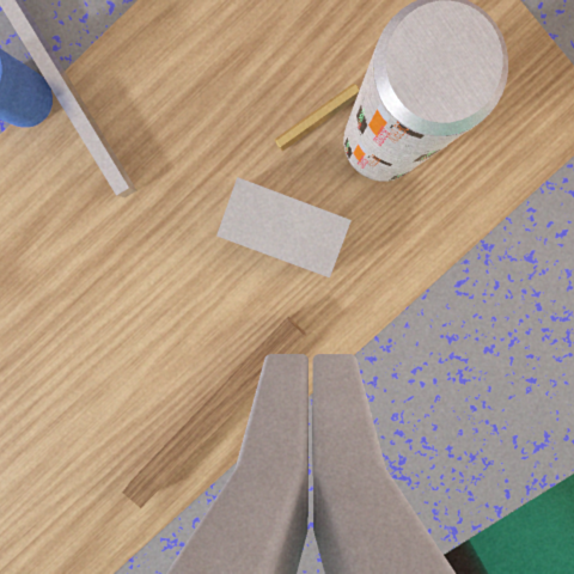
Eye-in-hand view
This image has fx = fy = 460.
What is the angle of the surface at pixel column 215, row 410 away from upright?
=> about 90°
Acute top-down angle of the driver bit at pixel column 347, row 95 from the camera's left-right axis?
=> about 35°
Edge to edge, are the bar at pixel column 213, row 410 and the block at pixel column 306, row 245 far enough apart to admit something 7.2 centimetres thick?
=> no
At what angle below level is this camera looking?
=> about 85°
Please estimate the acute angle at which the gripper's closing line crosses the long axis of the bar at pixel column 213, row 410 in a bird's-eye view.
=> about 46°
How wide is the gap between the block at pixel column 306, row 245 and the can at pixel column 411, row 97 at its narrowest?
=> about 3.2 centimetres
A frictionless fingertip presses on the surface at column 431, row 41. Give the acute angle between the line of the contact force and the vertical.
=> about 0°
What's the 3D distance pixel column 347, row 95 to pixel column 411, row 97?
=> about 13.3 centimetres
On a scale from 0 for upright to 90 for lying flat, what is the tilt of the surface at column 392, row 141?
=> about 0°
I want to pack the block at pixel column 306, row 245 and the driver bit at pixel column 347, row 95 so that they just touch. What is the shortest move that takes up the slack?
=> about 2.9 centimetres
